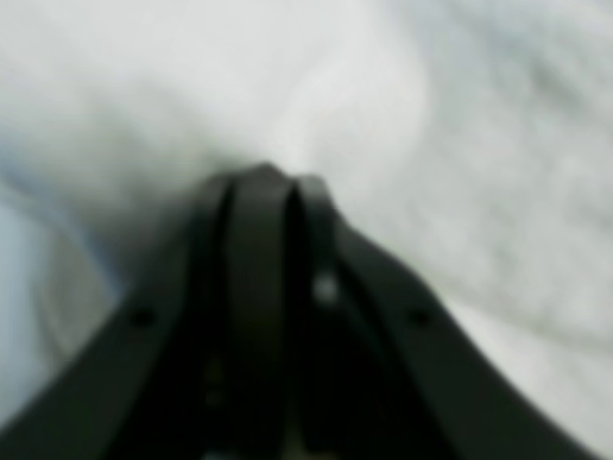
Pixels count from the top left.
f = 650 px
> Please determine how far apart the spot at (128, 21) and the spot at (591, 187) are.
9.1 cm
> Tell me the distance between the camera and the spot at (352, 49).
12.2 cm
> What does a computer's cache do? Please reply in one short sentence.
A cache keeps frequently used data close at hand so the computer can get to it faster.
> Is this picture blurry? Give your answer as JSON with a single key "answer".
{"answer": "yes"}
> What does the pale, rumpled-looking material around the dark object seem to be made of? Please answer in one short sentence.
It looks like soft fabric, though the blur makes it hard to be certain.
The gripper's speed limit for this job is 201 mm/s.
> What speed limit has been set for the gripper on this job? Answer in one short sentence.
The gripper's speed limit is set to 201 mm/s.
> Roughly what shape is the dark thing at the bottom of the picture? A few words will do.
Roughly triangular, narrowing towards the top
